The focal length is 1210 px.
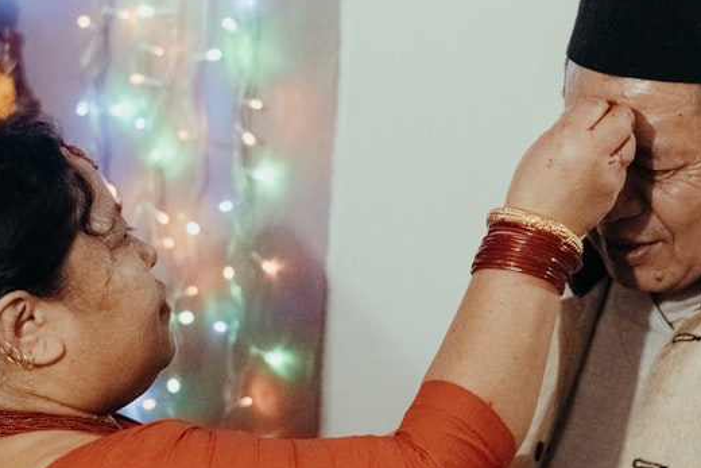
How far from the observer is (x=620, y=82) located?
5.02 feet

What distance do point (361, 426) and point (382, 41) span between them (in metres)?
1.02

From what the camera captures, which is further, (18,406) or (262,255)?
(262,255)

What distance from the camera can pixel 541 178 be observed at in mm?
1329

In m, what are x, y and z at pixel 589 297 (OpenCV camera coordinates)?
(0.36, 0.09, 1.81)

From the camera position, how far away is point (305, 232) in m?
3.26

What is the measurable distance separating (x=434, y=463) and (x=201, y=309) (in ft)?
7.01

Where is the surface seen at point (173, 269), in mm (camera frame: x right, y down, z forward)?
(-469, 93, 3222)

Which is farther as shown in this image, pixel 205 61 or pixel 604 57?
pixel 205 61

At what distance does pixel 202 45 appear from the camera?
3222mm

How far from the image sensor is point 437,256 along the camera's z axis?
319 centimetres

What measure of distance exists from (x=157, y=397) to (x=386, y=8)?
1.19 meters

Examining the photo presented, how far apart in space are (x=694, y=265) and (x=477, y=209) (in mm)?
1565

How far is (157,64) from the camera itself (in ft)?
10.5

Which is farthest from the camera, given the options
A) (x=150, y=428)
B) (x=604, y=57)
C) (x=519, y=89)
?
(x=519, y=89)

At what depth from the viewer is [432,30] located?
3.11m

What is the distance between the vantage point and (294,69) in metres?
3.21

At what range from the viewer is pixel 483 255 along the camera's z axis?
1287mm

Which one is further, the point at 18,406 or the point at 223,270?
the point at 223,270

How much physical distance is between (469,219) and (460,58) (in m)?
0.42

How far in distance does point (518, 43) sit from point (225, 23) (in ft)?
2.54

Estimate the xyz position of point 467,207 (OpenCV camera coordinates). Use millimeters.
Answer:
(303, -70, 3148)

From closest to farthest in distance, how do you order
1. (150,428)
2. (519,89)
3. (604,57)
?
(150,428) → (604,57) → (519,89)
